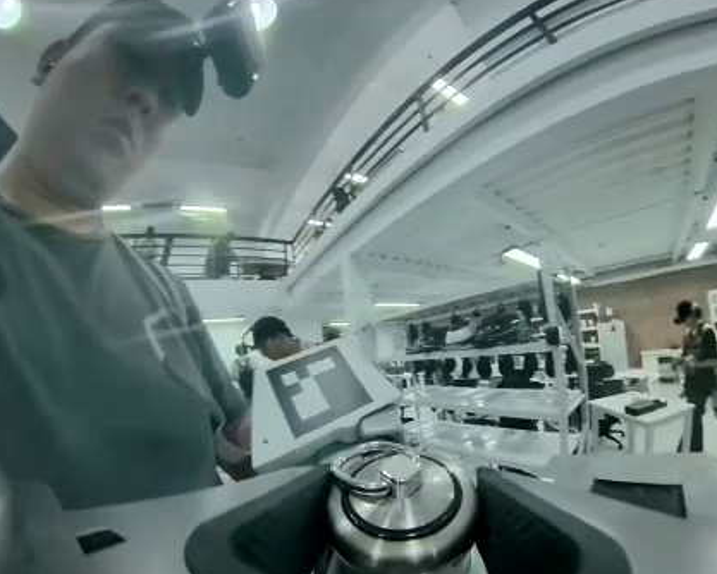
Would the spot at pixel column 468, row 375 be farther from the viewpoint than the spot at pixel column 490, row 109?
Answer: Yes
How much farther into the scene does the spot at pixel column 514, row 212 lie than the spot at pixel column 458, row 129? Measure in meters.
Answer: Around 0.92 m, I think.
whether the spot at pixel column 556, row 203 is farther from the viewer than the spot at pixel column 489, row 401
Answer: Yes
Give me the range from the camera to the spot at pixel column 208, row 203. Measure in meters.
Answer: 5.75 m or so.
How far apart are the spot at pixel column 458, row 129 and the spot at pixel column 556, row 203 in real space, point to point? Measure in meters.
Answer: That's roughly 1.70 m.
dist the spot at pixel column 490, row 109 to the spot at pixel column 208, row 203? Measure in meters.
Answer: About 6.05 m apart.
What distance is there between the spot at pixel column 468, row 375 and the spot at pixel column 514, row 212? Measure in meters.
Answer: It comes to 1.90 m.
